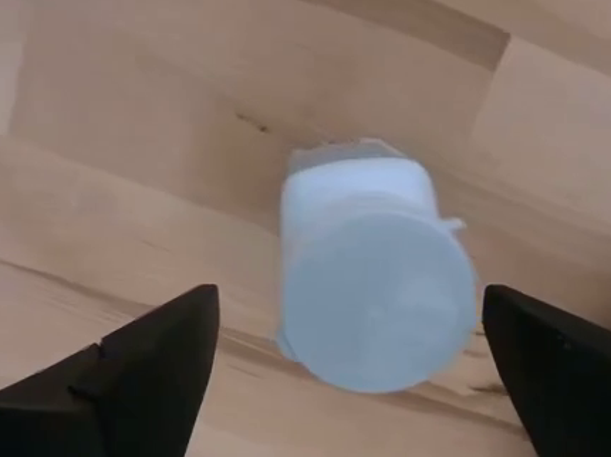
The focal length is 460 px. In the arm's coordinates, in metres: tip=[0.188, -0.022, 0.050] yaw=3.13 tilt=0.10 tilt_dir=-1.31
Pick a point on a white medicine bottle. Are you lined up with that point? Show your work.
White medicine bottle: pixel (363, 254)
Going straight down, the gripper lands at: (358, 301)
Offset right in the image ~ 0.000 m
Offset up in the image ~ 0.017 m
Image right, in the arm's axes = (cos(yaw), sin(yaw)) = (cos(3.13), sin(3.13)) = (-1.000, 0.012)
Image up, in the arm's axes = (-sin(yaw), cos(yaw)) = (-0.012, -1.000)
Move = offset right * image right + offset up * image up = 0.000 * (-1.000, 0.012) + 0.017 * (-0.012, -1.000) = (0.000, -0.017) m
New position = tip + move = (0.188, -0.022) + (0.000, -0.017) = (0.188, -0.039) m
Length of the move = sqrt(0.000**2 + (-0.017)**2) = 0.017 m
Lined up (within 0.02 m)? 0.017 < 0.02, so yes
